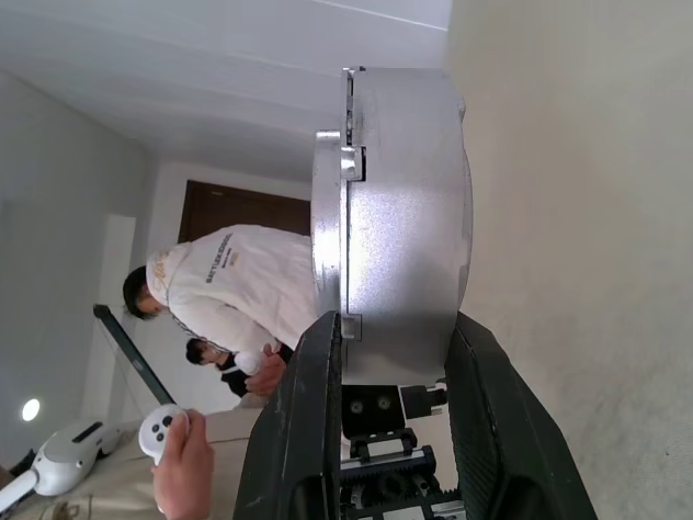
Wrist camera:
> Give an estimate of the distance between the point at 405,351 and the motor housing at 419,207. I need it in millimetres.
Approximately 31 mm.
> Need depth of the motor housing at 419,207 from the camera. I need it in millimetres.
Approximately 87 mm.
> So how far away from us is the lid at 328,217 in this picture, in millimetres?
Approximately 97 mm.
> Which lies at a shorter distance from the camera: the point at 383,223 or the point at 536,489?
The point at 536,489.
> Work out how far the point at 378,87 is from the camera's viewpoint. I need it in millimetres.
Approximately 98 mm.
> In three-dimensional space, how far apart are the lid at 328,217 and the point at 504,369, in millimetres?
Approximately 48 mm.
> What distance is the point at 405,351 from the camera at, in millimetres?
Approximately 94 mm.
